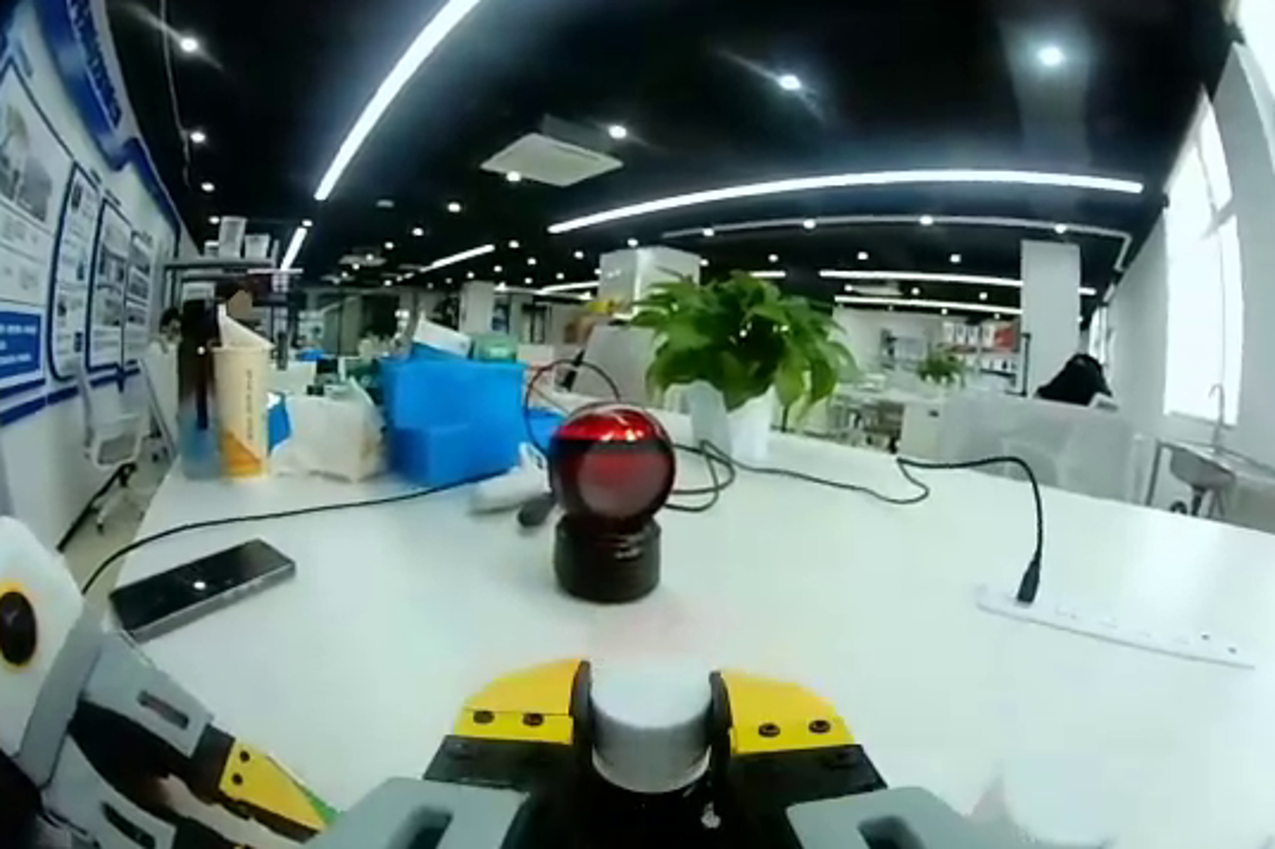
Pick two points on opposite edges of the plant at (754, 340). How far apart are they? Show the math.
Physical size ≈ 28.1 cm
Endpoints: (658, 344), (834, 337)
Size in the image = √((834 − 658)² + (344 − 337)²) = 176 px
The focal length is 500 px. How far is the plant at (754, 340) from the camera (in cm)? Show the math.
Depth = focal length × physical size / size in the image = 500 × 28.1 / 176 = 79.8 cm
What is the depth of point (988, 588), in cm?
36.1
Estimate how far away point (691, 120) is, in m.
3.304
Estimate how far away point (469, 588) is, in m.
0.337
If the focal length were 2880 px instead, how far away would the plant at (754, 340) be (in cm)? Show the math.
Depth = focal length × physical size / size in the image = 2880 × 28.1 / 176 = 459.8 cm
